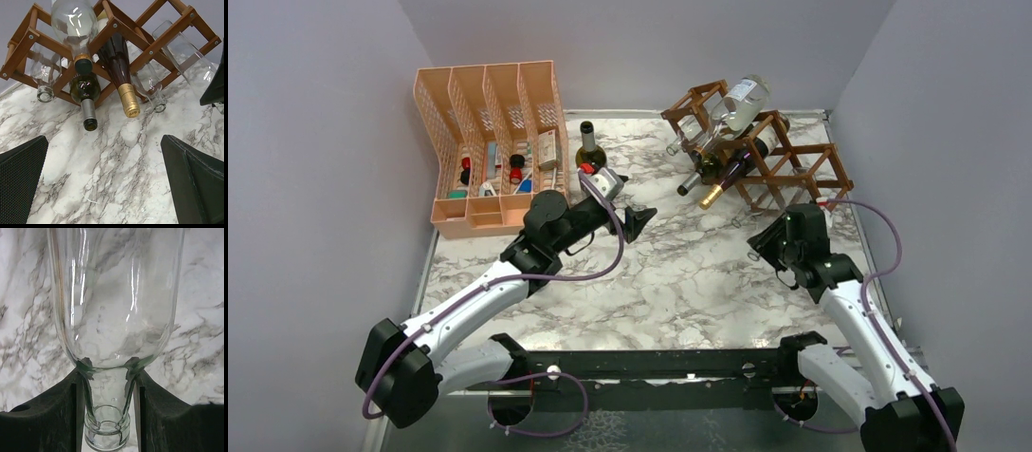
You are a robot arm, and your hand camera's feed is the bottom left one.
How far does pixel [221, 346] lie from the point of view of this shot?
about 21.0 centimeters

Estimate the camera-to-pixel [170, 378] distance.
about 24.6 centimeters

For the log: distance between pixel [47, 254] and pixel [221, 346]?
about 26.3 centimeters

